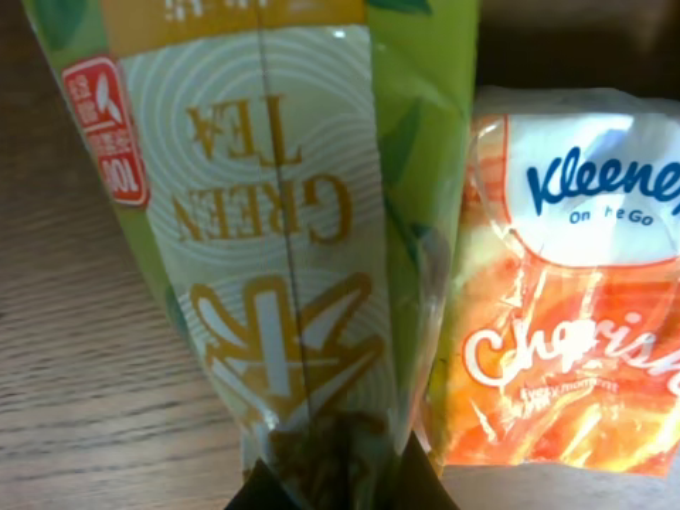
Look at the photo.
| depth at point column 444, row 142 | 6.4 centimetres |
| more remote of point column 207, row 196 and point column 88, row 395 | Point column 88, row 395 |
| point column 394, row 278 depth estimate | 6.3 centimetres |
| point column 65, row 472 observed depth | 15.0 centimetres |
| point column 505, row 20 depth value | 8.9 centimetres |
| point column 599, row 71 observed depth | 9.2 centimetres |
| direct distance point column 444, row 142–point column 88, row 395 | 12.8 centimetres |
